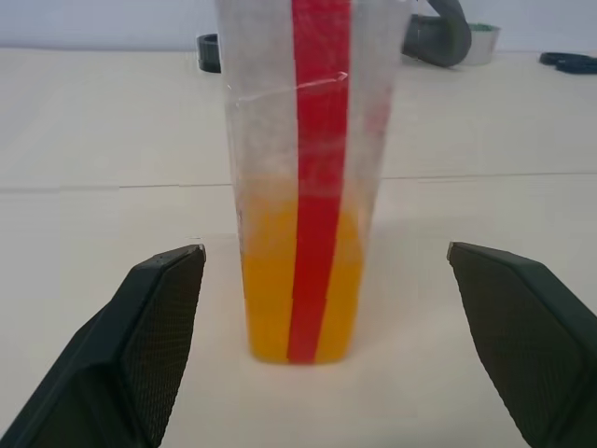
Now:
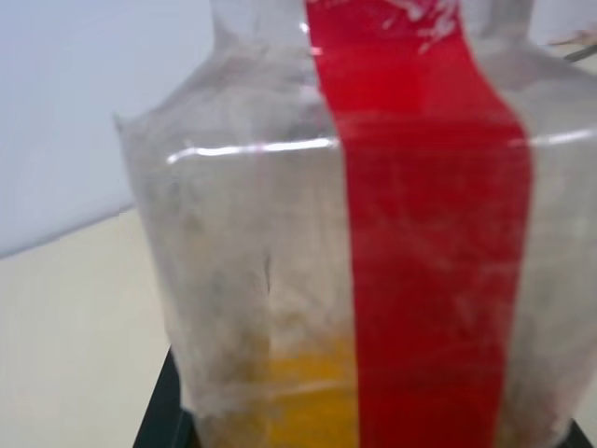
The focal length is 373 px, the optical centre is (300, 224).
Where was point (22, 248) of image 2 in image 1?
[66, 50]
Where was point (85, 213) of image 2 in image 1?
[133, 39]
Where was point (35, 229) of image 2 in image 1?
[84, 36]
